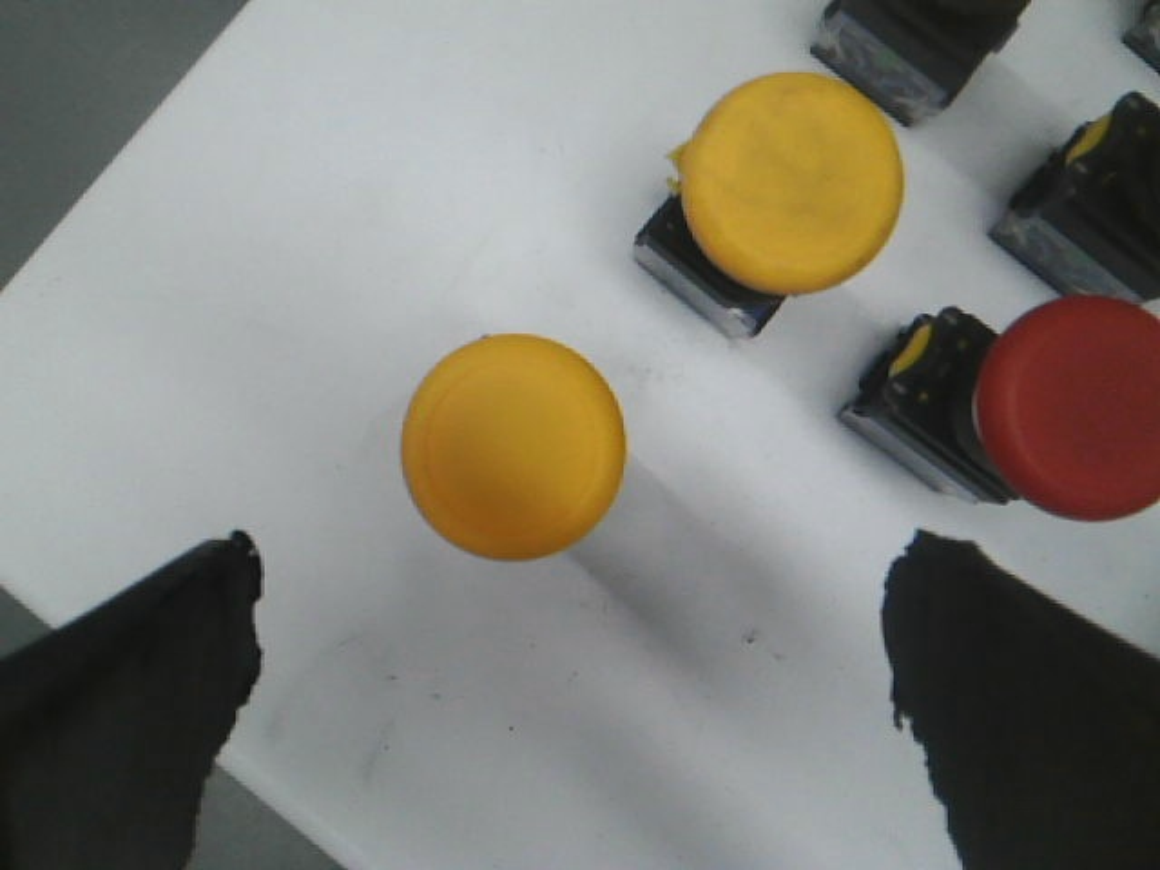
A hand sweeping in sideways from the right side of the frame would come level with which one first, the yellow cap at (x=513, y=430) or the red button at (x=1070, y=381)? the red button
If a pointer moved straight across the picture from left to right, would it pass the yellow cap at (x=513, y=430) before the red button at (x=1070, y=381)? yes
